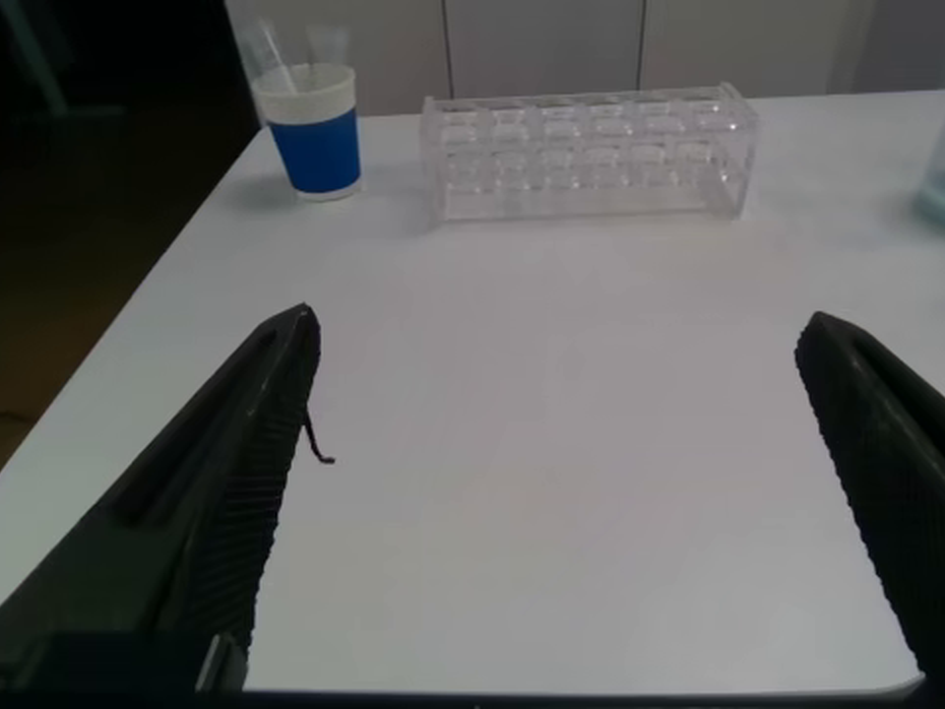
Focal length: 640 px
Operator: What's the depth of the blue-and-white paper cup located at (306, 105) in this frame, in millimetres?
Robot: 474mm
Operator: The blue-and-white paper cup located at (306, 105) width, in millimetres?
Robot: 65mm
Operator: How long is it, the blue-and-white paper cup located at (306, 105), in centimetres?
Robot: 10.7cm
